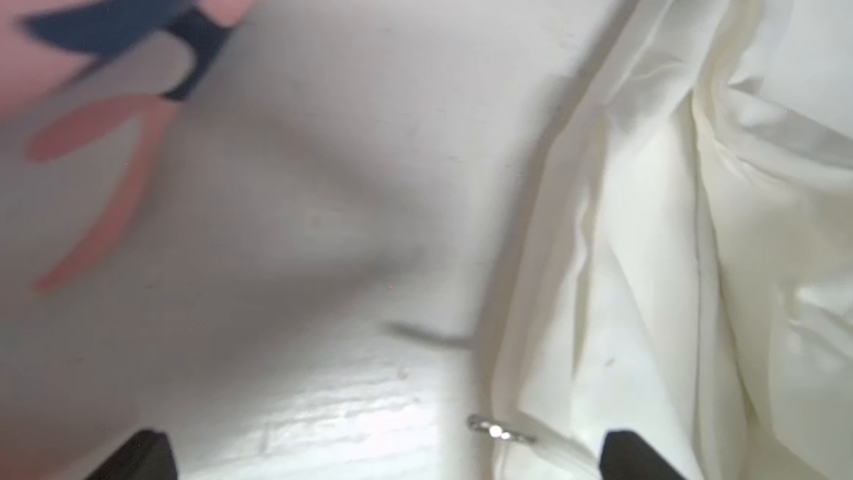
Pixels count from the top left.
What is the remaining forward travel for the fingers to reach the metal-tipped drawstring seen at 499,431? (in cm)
around 2.7 cm
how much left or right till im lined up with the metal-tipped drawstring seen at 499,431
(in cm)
2.9 cm to the right
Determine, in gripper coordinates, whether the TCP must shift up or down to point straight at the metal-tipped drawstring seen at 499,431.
down
